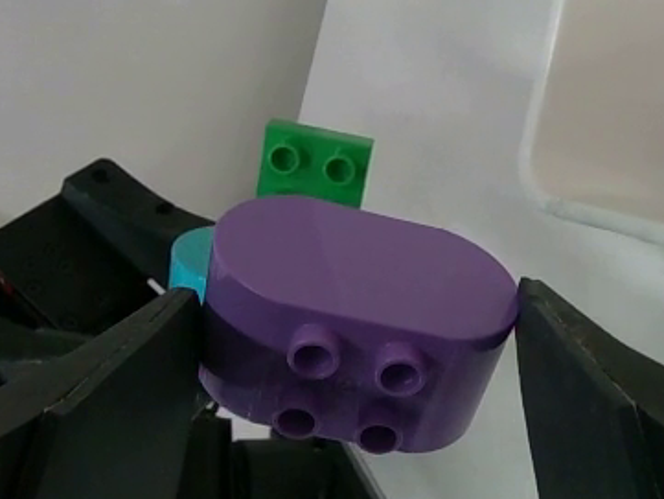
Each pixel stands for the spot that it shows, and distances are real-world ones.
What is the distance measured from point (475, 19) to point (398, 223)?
290 millimetres

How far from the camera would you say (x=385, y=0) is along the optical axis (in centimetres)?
51.9

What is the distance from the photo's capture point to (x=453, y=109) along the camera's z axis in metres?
0.418

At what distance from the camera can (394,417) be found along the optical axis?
0.450ft

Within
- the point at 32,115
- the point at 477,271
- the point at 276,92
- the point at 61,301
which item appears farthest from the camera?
the point at 276,92

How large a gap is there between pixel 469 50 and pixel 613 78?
210mm

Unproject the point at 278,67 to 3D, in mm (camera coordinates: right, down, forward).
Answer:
(-52, -180, 713)

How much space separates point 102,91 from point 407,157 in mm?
340

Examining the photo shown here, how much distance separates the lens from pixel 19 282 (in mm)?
266

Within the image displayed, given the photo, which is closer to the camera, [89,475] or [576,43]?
[89,475]

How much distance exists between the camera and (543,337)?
118 millimetres

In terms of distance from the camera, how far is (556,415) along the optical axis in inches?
4.37

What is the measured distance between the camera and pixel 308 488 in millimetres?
487

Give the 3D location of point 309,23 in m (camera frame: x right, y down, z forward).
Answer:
(-0.021, -0.222, 0.704)

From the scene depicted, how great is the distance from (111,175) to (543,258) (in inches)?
7.57

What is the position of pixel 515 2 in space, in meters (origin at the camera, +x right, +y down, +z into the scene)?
(0.097, -0.130, 0.371)

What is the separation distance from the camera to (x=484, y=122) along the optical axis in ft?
1.274

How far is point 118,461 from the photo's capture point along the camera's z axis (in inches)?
4.07

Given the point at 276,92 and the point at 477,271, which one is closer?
the point at 477,271

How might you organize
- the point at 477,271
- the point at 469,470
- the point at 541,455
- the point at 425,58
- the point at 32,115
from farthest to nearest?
the point at 32,115
the point at 425,58
the point at 469,470
the point at 477,271
the point at 541,455

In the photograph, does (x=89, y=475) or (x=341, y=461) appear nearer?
(x=89, y=475)

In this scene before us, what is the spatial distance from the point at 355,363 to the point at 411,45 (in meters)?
0.381

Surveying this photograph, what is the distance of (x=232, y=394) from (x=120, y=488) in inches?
1.58
